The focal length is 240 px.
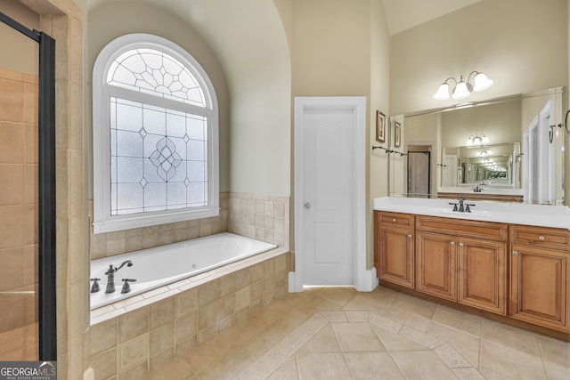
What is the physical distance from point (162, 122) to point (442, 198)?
10.1ft

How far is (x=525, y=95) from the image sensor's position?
2.06 meters

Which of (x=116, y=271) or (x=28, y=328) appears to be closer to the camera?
(x=28, y=328)

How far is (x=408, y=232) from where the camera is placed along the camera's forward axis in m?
2.33

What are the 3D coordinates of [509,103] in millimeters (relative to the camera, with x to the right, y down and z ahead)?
(2049, -787, 2154)

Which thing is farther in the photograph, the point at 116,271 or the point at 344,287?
the point at 344,287

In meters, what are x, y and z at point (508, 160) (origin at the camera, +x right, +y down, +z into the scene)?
(2.06, -0.27, 2.18)

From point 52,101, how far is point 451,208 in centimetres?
306

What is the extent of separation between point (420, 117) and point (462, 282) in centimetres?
172

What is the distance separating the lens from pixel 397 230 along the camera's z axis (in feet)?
7.89

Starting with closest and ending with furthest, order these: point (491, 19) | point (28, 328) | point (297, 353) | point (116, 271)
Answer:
point (28, 328) → point (297, 353) → point (116, 271) → point (491, 19)

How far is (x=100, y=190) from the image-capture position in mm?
2078

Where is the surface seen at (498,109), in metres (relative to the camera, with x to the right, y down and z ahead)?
(2.00, -0.75, 2.21)

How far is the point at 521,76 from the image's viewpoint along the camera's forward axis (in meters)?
2.10

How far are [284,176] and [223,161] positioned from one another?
1016mm

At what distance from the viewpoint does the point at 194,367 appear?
57.2 inches

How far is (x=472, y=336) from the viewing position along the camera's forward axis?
1736 mm

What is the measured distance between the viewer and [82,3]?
0.97 m

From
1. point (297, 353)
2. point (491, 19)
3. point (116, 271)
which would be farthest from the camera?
point (491, 19)

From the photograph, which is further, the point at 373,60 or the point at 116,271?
the point at 373,60

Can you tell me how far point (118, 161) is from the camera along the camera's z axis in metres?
2.21

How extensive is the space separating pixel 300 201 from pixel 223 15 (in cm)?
201

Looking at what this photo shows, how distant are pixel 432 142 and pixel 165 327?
295 cm
